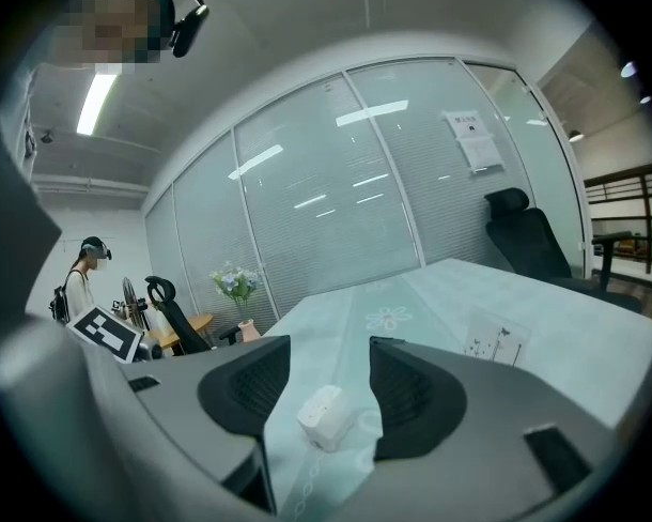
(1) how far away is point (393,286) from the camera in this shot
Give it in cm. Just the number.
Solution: 76.7
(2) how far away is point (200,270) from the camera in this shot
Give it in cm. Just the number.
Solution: 139.3
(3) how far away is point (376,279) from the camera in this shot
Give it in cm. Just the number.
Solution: 99.2
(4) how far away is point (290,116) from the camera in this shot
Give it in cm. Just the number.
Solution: 98.3
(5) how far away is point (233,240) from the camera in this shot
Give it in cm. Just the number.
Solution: 122.9
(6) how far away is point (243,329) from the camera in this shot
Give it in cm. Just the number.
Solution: 42.2
